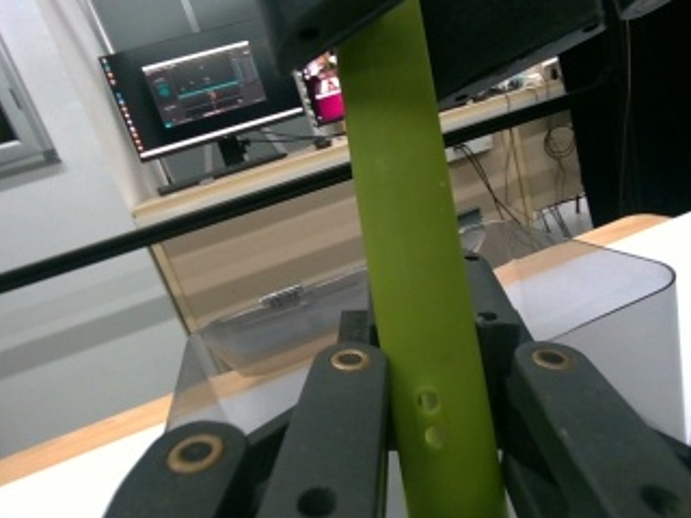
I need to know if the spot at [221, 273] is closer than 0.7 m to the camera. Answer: No.
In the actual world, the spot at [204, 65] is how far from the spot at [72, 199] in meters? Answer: 0.69 m.
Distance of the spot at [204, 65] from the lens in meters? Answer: 1.66 m.
